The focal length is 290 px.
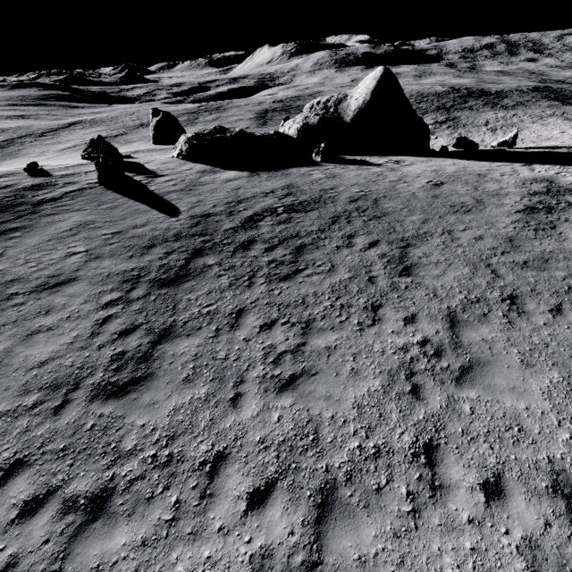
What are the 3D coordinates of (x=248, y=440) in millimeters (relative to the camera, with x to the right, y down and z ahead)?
(-764, 3175, 5891)

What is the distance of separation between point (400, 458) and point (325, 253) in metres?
7.21

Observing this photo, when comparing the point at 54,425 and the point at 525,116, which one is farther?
the point at 525,116

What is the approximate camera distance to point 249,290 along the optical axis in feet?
31.3

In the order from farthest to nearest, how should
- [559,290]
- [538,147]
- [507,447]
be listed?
[538,147] > [559,290] > [507,447]

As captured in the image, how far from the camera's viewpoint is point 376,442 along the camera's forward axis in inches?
225

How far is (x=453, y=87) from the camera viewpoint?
72.9m

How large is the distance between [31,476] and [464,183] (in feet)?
66.8

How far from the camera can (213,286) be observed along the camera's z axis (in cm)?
981

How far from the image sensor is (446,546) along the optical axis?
4.46m

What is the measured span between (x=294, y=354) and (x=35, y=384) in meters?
6.57

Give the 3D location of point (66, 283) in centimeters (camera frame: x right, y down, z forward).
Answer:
(-786, -8, 1025)

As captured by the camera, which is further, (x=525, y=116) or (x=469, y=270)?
(x=525, y=116)

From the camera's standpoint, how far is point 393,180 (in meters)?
16.7

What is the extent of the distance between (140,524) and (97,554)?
0.67m

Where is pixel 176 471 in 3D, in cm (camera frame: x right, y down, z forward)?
(-211, 358, 552)

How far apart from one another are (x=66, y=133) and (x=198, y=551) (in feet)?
251

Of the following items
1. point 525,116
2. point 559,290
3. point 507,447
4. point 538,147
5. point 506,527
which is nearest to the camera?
point 506,527

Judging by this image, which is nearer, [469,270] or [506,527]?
[506,527]

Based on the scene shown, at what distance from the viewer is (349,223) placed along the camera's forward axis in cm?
1273

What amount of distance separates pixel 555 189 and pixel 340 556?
1888 centimetres

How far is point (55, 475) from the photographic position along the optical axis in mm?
5566

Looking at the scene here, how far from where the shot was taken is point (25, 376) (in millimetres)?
7391
